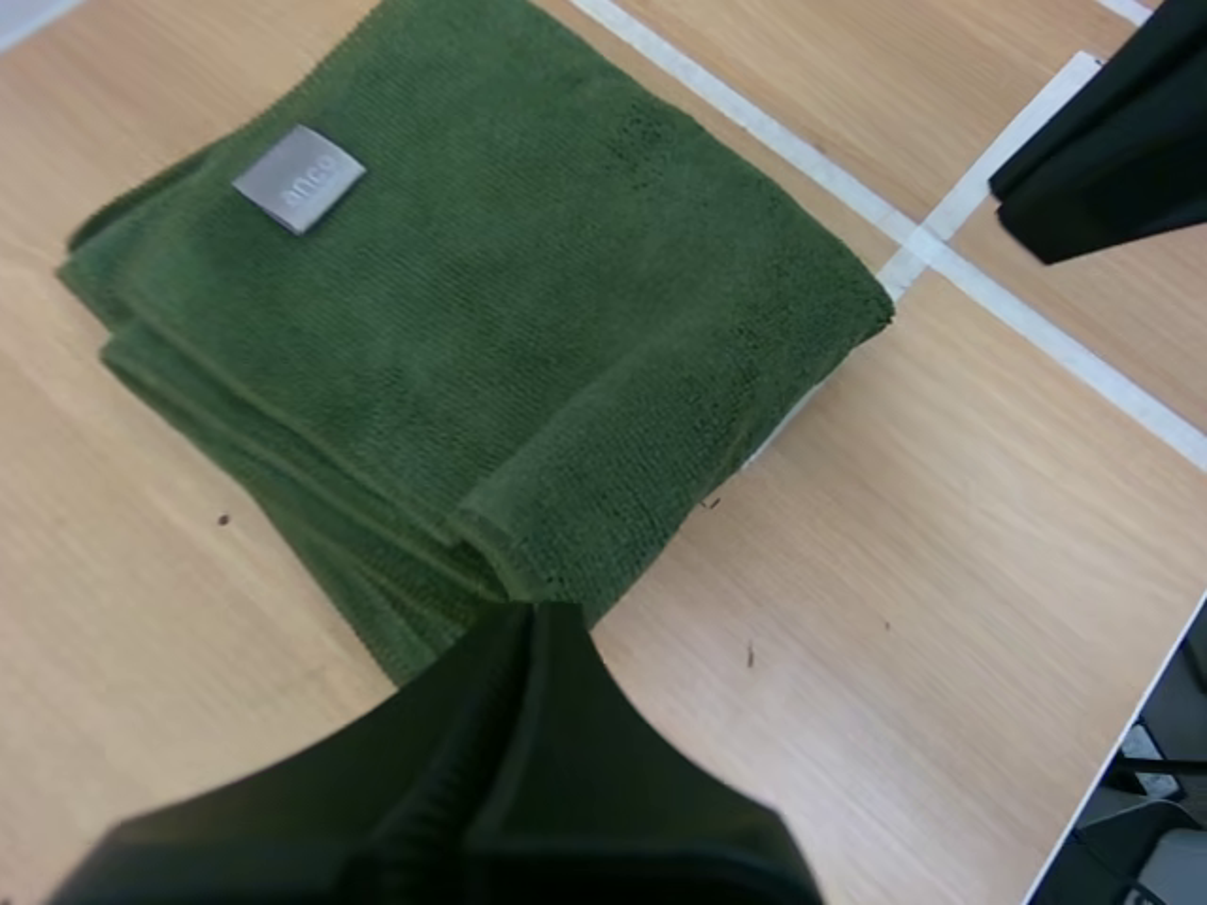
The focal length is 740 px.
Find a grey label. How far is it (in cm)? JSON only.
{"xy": [295, 183], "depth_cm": 22.0}
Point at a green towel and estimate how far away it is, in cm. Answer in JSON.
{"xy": [476, 387], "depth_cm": 21.5}
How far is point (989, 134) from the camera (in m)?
0.288
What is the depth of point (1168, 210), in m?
0.136
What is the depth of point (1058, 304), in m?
0.266
